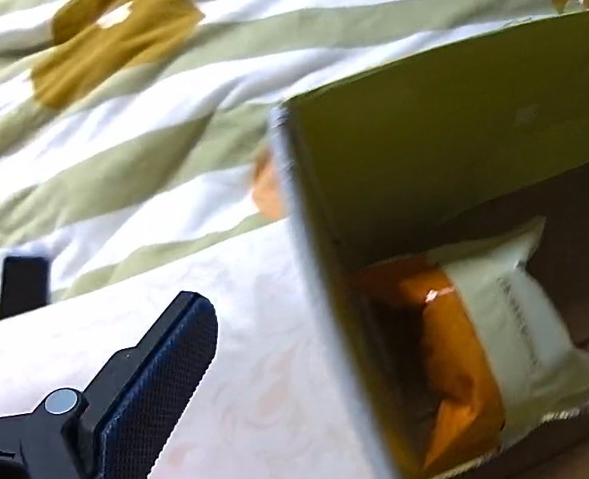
Which is the more distant of the point at <443, 152> and the point at <474, 410>?

The point at <443, 152>.

Please determine whether the point at <551, 311> is closer to the camera than the point at <300, 212>. (Y/N)

N.

Give an estimate of the distance between the point at <551, 311> and the point at <300, 212>.

12.4 centimetres.

Find the distance between the point at <255, 235> and the camera.

31.8 centimetres.

Tell me if the point at <554, 247> is nearer to the camera than 15 centimetres. (Y/N)

N.

Estimate depth: the point at <342, 54>.

57.9 centimetres.

